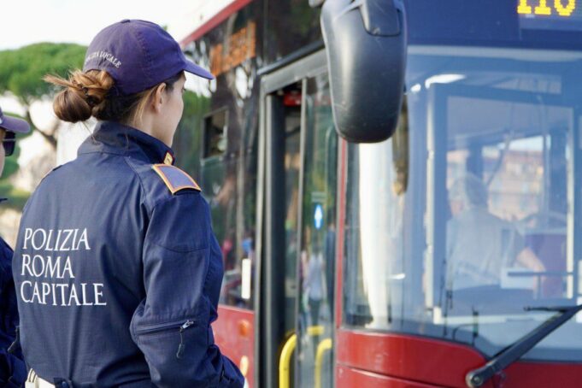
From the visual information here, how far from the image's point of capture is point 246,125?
27.2ft

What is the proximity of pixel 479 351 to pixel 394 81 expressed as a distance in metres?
1.11

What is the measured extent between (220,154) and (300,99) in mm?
1368

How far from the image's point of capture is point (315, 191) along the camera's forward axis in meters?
6.96

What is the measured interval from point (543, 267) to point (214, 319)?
2.46 m

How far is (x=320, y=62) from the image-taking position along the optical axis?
685 cm

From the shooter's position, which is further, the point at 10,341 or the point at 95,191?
the point at 10,341

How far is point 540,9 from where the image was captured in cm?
600

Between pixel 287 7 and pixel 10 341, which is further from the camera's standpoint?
pixel 287 7

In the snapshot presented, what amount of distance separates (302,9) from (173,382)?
4.16m

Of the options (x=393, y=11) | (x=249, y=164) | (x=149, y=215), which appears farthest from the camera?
(x=249, y=164)

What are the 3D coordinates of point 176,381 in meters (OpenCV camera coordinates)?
(-0.24, 0.39, 3.34)

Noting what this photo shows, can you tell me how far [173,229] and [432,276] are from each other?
8.27 feet

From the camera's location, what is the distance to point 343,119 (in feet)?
16.7

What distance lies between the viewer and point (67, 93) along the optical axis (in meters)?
3.68

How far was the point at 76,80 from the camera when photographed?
145 inches

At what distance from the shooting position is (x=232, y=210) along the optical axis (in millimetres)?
8561

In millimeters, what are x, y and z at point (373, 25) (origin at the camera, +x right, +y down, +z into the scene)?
(250, -514, 4941)

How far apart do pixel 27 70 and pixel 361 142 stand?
53755 millimetres

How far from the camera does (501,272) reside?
5753 millimetres

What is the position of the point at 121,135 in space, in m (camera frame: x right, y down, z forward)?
(-0.39, -0.14, 3.76)

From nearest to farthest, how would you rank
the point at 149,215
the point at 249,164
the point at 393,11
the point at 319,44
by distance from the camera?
the point at 149,215 → the point at 393,11 → the point at 319,44 → the point at 249,164

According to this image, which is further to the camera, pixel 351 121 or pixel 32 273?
pixel 351 121
